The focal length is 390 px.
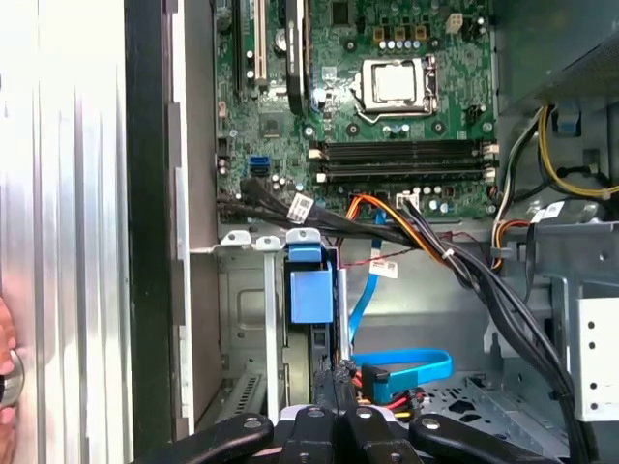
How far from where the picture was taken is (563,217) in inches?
9.82

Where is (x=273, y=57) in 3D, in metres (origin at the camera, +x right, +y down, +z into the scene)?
(-0.031, -0.158, 0.336)

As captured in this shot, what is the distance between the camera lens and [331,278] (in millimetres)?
196

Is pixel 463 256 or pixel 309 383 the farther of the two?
pixel 463 256

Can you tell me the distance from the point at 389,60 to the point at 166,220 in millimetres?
255

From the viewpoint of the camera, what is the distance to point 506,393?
1.059 feet

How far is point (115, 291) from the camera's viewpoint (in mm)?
354

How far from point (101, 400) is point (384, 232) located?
30.2 cm

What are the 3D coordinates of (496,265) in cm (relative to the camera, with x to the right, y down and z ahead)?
(15.1, 2.2, 30.6)

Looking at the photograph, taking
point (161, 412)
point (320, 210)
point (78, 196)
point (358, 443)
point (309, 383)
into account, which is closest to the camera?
point (358, 443)

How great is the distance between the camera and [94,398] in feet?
1.16

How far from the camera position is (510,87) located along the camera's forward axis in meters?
0.33

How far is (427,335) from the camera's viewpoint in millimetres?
351

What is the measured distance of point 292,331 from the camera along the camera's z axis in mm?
198

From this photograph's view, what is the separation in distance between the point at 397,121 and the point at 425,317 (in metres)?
0.18

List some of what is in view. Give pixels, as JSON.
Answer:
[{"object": "blue flat cable", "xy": [406, 372]}]

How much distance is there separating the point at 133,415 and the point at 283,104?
263 mm

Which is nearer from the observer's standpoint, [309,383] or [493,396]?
[309,383]
